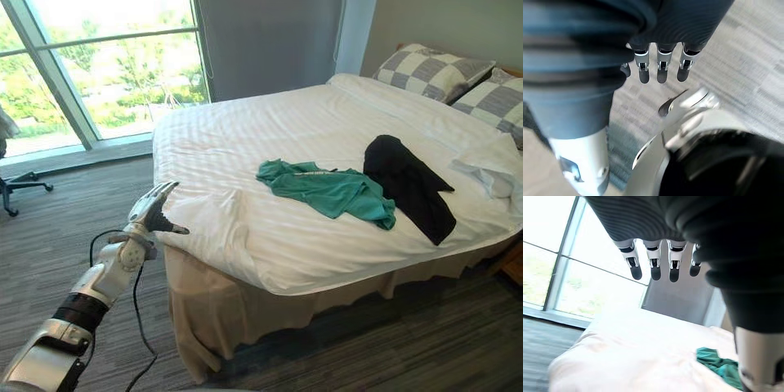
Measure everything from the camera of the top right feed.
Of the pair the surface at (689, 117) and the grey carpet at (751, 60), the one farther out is the grey carpet at (751, 60).
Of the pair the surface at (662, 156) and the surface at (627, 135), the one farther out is the surface at (627, 135).
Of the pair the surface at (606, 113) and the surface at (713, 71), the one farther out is the surface at (713, 71).
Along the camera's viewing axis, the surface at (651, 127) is 23.6 inches out.
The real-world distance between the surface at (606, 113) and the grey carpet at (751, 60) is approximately 28.1 inches.
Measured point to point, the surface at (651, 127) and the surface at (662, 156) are 19.6 inches apart.
